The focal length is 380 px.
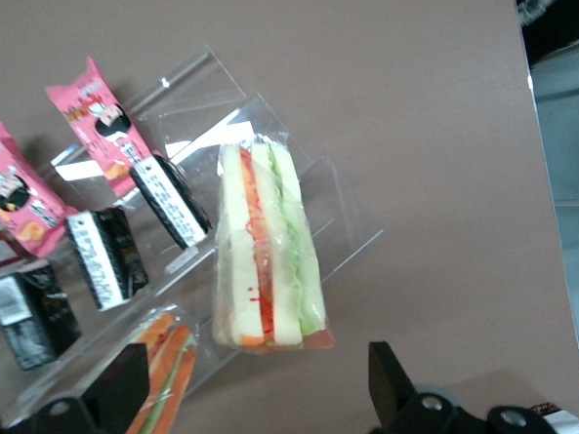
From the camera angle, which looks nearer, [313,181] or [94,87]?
[94,87]

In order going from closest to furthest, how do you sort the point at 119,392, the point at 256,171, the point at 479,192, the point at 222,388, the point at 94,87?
the point at 119,392, the point at 256,171, the point at 94,87, the point at 222,388, the point at 479,192

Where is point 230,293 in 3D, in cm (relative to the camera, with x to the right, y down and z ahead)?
(-3.0, 3.9, 19.2)

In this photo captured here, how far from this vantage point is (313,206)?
1.444 feet

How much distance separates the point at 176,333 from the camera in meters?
0.264

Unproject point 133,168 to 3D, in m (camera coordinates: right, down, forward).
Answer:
(-0.115, -0.036, 0.275)

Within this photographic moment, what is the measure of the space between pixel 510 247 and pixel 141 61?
0.491m

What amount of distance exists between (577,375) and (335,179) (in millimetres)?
408

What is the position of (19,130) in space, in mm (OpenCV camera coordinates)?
(-290, -93, 396)

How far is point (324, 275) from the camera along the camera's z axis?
1.456 feet

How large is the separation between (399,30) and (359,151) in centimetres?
15.4

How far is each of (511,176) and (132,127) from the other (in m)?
0.441

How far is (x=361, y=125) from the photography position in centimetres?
44.4

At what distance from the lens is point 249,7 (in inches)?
16.73

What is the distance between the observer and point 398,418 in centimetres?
9.2

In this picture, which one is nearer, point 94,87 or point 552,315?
point 94,87

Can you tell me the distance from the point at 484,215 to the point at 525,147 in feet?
0.329

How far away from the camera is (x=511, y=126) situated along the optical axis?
46.7 cm

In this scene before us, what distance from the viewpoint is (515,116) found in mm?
467

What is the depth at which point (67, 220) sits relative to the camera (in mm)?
271

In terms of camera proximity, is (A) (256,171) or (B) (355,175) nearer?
(A) (256,171)

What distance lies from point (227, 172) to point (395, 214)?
265 mm

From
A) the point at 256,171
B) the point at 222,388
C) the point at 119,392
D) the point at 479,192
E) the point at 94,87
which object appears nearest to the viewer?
the point at 119,392
